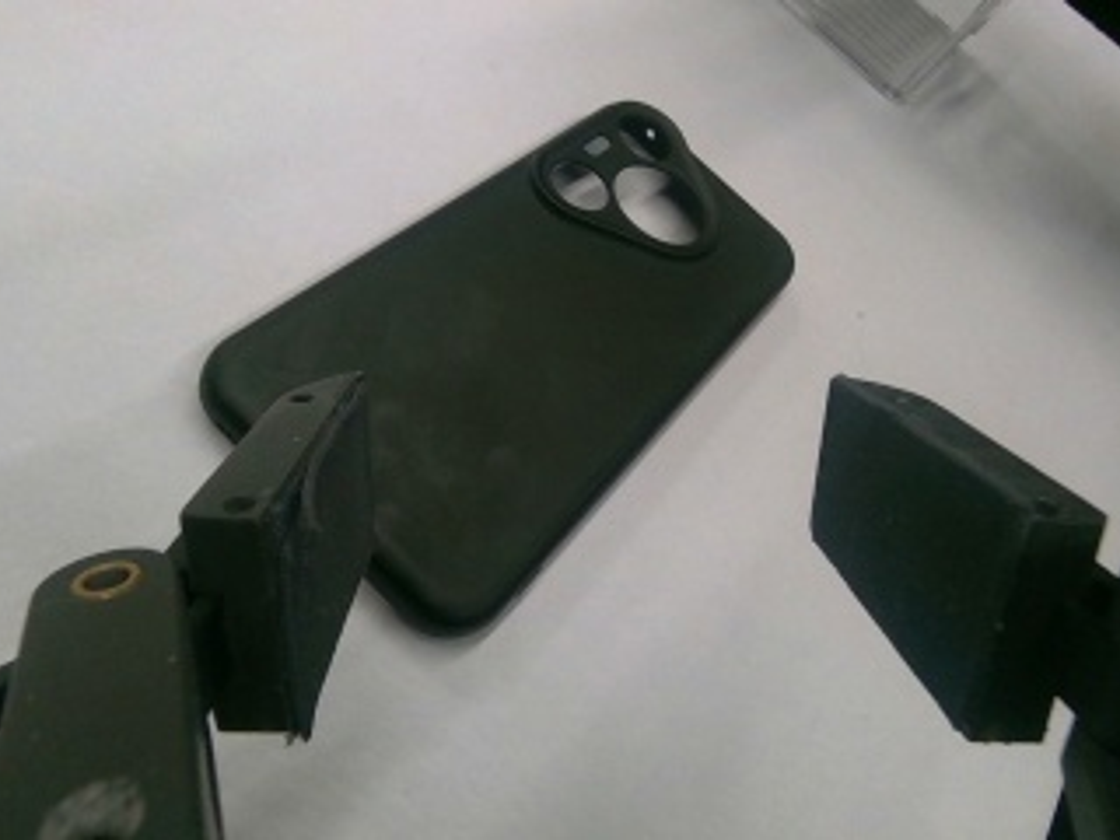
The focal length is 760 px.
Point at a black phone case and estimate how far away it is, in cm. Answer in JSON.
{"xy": [537, 327], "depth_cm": 18.1}
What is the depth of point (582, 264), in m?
0.196
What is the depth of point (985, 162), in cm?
32.3
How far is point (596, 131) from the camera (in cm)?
22.2
